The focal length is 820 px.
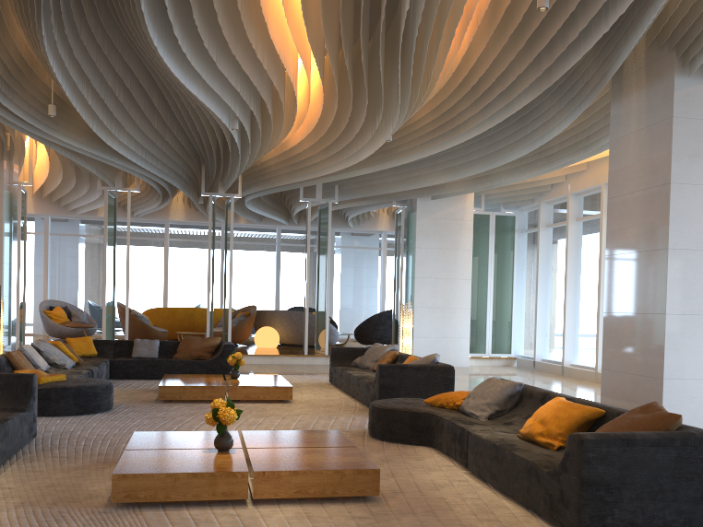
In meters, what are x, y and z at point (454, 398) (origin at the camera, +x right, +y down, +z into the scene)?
(0.94, 1.24, 7.39)

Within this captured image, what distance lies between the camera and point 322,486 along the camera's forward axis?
4.98m

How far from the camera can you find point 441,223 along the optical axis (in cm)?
1727

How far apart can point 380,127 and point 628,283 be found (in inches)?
184

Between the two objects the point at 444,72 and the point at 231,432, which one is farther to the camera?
the point at 444,72

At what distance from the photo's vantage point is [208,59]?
9059 mm

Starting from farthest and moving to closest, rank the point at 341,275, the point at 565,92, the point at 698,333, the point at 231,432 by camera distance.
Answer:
the point at 341,275
the point at 565,92
the point at 698,333
the point at 231,432

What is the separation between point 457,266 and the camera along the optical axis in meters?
17.3

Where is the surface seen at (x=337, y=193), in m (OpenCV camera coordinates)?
(-0.29, -1.45, 17.38)

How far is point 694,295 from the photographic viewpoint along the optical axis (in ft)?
25.3

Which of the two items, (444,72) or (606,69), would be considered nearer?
(606,69)

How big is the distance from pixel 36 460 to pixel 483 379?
9.46 metres

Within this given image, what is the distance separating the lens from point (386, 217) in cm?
2441

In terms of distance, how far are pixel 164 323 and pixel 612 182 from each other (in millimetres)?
14056

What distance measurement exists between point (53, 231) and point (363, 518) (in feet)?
67.3

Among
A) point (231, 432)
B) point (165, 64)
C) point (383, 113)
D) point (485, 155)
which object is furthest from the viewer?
point (485, 155)

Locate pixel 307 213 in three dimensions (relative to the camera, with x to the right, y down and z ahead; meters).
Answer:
(-0.94, -1.08, 17.94)

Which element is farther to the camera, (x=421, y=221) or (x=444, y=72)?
(x=421, y=221)

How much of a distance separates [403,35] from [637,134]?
11.5ft

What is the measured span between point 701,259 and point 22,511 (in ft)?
20.5

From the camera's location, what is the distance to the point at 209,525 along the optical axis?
14.6ft

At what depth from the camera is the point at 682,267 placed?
303 inches

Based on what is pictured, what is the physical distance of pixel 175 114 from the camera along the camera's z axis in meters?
12.5
